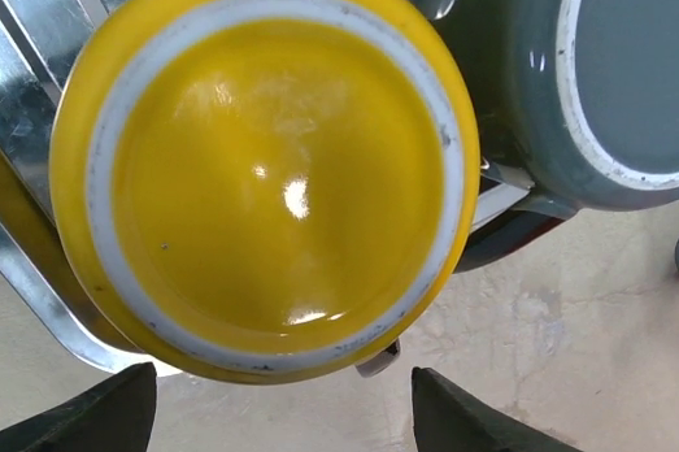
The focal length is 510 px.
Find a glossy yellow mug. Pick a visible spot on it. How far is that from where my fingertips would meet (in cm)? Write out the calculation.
Where the fingertips would meet: pixel (281, 382), depth ~ 14.8 cm
Glossy yellow mug: pixel (265, 155), depth ~ 8.9 cm
Ahead = object depth - fingertip depth = 8.9 - 14.8 = -5.9 cm
Right of the fingertips ~ 0.0 cm
Down from the fingertips ~ -5.0 cm
Straight-line distance = sqrt(ahead**2 + right**2 + down**2) = sqrt((-5.9)**2 + 0.0**2 + (-5.0)**2) = 7.7 cm
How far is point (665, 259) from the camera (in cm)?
24.6
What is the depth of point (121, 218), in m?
0.086
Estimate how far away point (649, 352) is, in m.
0.273
